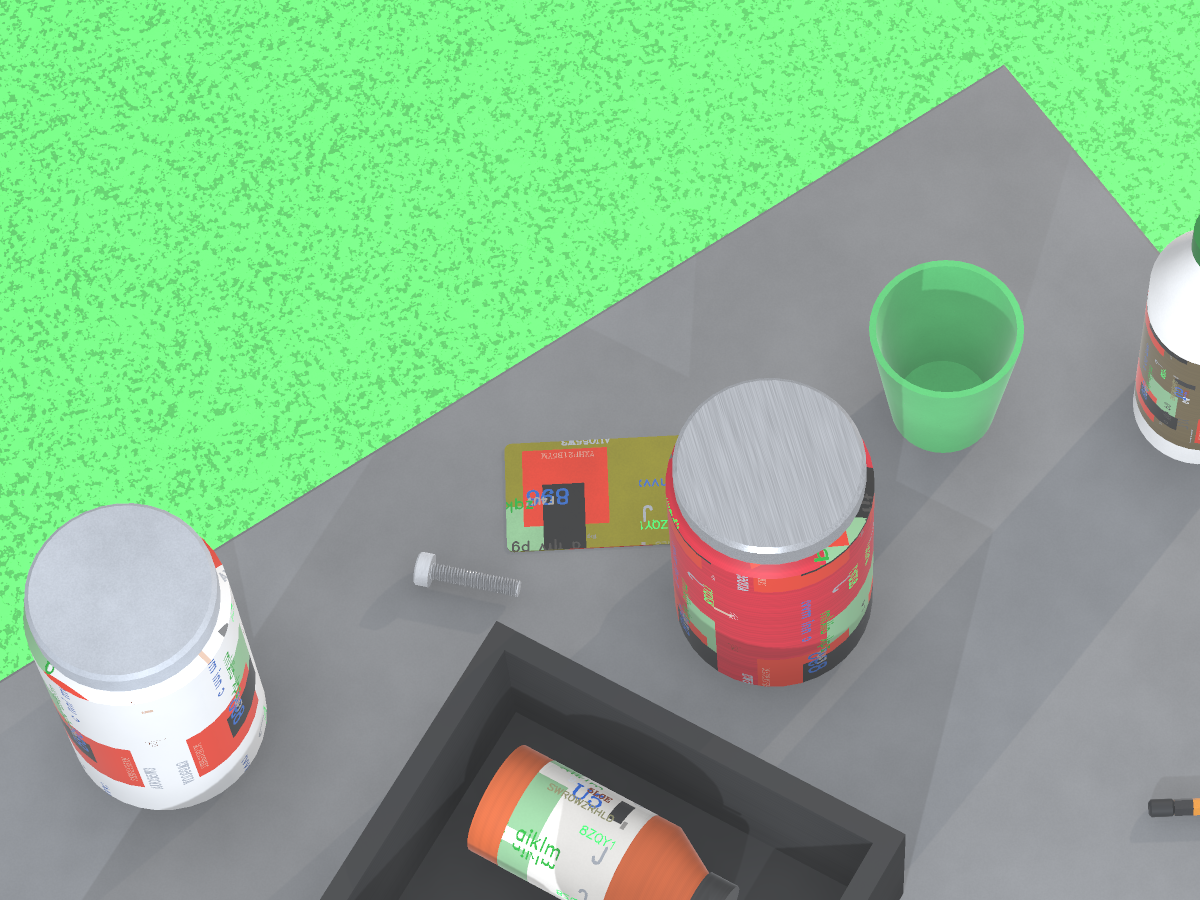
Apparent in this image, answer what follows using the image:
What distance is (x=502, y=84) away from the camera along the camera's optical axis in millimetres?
3048

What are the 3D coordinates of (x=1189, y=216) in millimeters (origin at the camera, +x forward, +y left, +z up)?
(2976, -408, 161)

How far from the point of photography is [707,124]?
3026 mm

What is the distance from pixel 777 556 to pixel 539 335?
1187mm

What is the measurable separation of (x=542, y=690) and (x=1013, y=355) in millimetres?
254

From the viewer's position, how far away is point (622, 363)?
1.986 meters

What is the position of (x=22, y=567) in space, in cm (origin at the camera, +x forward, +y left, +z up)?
(290.7, 39.0, -7.9)

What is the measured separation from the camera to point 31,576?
179.0cm

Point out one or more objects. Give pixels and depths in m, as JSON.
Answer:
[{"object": "bolt", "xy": [460, 576], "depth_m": 1.933}]

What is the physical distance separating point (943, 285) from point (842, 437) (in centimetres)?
14.8

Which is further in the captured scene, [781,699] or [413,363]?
[413,363]

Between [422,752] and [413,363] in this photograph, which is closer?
[422,752]

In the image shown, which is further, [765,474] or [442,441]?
[442,441]

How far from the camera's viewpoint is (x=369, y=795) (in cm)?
190.2

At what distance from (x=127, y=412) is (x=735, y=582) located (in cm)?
120.8

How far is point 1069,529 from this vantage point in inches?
76.35

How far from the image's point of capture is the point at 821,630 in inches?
73.34

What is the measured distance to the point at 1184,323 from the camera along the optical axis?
184.3cm
